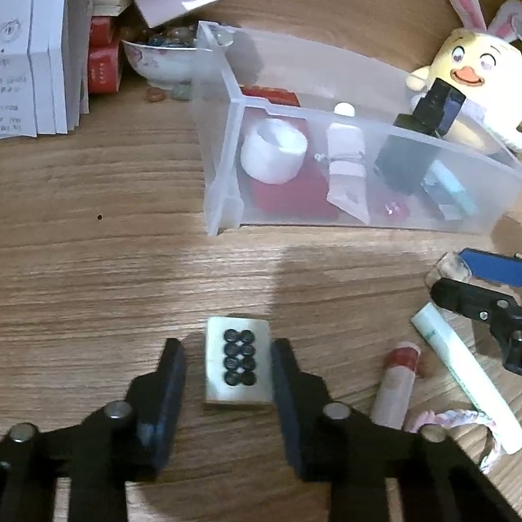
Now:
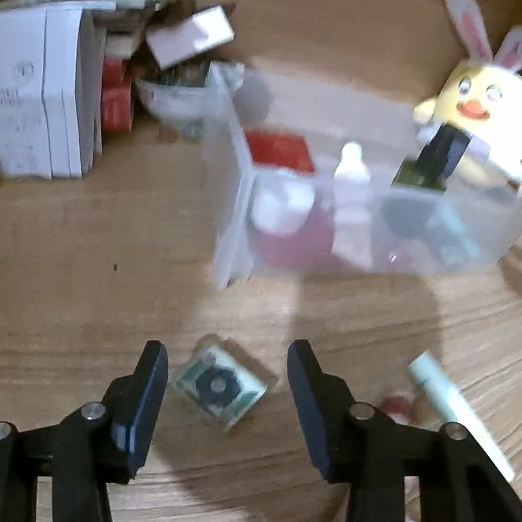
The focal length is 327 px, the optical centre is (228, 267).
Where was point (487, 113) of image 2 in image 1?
[481, 80]
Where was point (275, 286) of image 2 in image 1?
[268, 235]
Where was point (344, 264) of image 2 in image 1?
[340, 215]
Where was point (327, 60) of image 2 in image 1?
[318, 25]
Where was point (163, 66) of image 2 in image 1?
[151, 26]
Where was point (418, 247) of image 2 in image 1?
[415, 202]
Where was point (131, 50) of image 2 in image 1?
[119, 10]
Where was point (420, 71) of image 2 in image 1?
[413, 40]
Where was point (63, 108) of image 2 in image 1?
[50, 65]
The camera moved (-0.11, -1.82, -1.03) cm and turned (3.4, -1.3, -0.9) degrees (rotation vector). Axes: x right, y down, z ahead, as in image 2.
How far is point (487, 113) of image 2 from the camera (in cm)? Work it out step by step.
In image 1: (481, 80)
Lens distortion: too large to triangulate
Depth by eye ~ 26.7 cm
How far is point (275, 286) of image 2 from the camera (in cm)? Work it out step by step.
In image 1: (268, 235)
Lens distortion: small
With the camera's turn undone = (268, 235) rotated by (-3.4, 1.3, 0.9) degrees = (276, 255)
Parallax in y = 255 - 286 = -31 px
Pixels from centre = 255 - 267 = -12 px
Depth = (focal length * move down - pixels from centre * move ahead) / parallax = (327 * (-1.82) - (-12) * (-1.03)) / (-31) = (-595.14 - 12.36) / (-31) = -607.5 / (-31) = 19.6 cm
